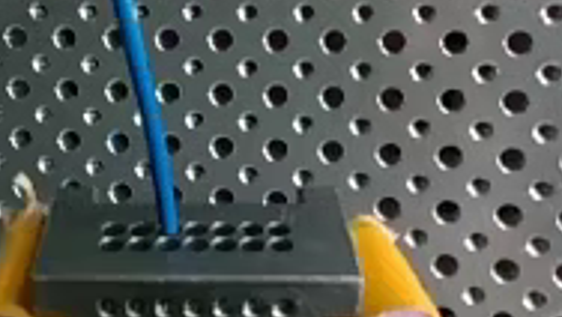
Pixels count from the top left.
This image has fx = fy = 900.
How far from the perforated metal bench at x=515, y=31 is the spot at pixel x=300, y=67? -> Approx. 0.072 meters
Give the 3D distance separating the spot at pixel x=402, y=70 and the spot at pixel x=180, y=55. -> Approx. 0.079 meters
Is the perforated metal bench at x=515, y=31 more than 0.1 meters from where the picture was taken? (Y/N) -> Y
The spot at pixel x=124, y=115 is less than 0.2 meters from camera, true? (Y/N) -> N
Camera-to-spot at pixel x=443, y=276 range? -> Approx. 0.333 meters
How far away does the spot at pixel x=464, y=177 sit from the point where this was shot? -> Approx. 0.321 meters
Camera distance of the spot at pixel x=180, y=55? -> Approx. 0.324 meters
